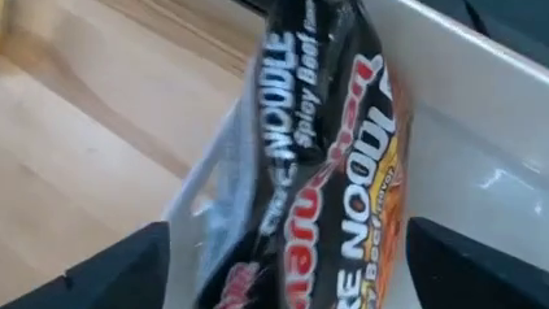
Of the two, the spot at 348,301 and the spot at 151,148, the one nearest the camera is the spot at 348,301.
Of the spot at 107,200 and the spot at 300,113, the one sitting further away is the spot at 107,200.
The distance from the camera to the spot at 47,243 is 0.223 m.
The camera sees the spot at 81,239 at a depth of 0.221 m.
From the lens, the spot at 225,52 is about 0.223 m away.
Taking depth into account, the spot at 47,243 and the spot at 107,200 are 0.042 m apart.
